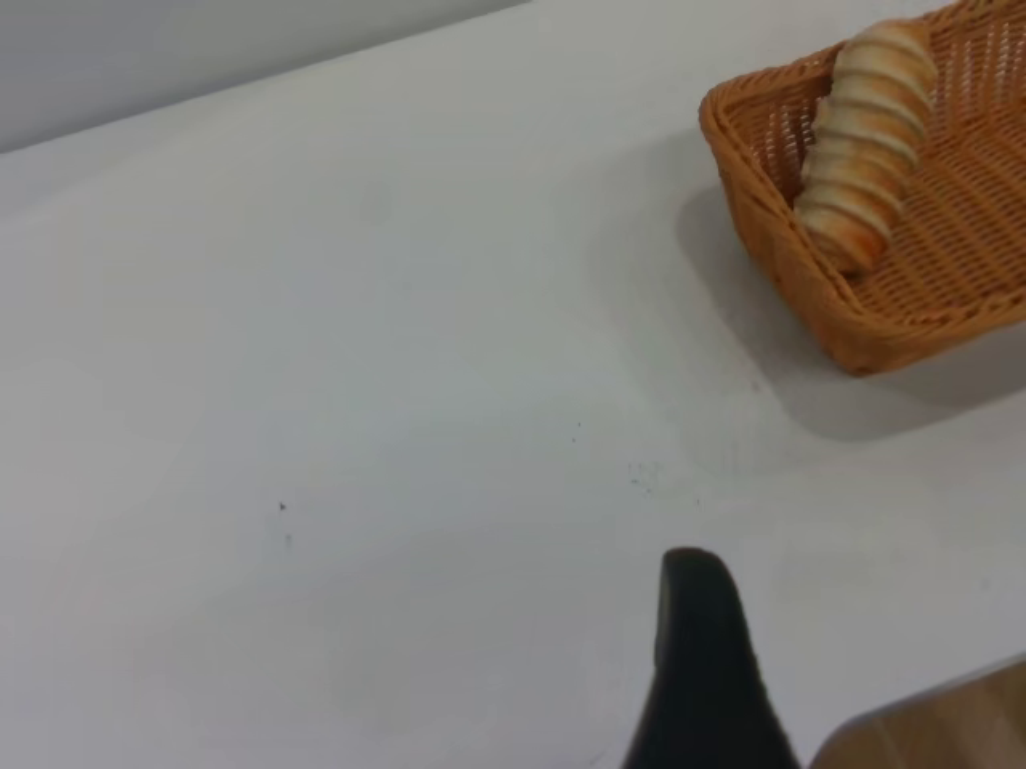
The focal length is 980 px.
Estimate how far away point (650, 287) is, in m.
0.60
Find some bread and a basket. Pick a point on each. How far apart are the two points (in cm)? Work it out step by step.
Bread: pixel (866, 143), depth: about 54.3 cm
Basket: pixel (754, 207), depth: about 51.2 cm
Offset in the image plane: about 7.9 cm
Depth offset = 54.3 - 51.2 = 3.1 cm
Straight-line distance = sqrt(offset in the image plane^2 + depth offset^2) = sqrt(7.9^2 + 3.1^2) = 8.5 cm
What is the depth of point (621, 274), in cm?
61.2
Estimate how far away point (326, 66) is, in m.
0.74
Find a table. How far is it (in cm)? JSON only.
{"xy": [922, 696], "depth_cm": 45.9}
